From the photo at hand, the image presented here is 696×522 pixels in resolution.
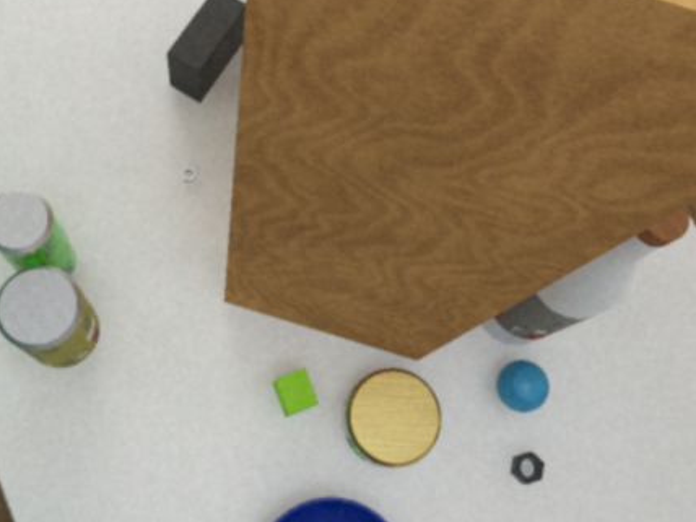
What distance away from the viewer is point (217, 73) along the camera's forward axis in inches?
33.80

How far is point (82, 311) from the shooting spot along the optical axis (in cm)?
68.6

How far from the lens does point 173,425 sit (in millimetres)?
791

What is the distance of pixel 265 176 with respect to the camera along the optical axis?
0.465 metres

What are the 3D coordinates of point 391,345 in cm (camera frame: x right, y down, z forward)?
(3.8, 7.5, 80.1)

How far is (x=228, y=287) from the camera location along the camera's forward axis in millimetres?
754

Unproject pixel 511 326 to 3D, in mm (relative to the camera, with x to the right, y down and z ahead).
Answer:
(143, 57, 796)

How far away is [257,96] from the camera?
0.372 m

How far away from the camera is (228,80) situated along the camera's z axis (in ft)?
2.869

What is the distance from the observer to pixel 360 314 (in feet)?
2.351

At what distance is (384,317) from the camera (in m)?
0.704

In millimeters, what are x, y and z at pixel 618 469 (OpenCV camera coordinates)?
(247, 190, 841)

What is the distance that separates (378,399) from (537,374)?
14.3cm
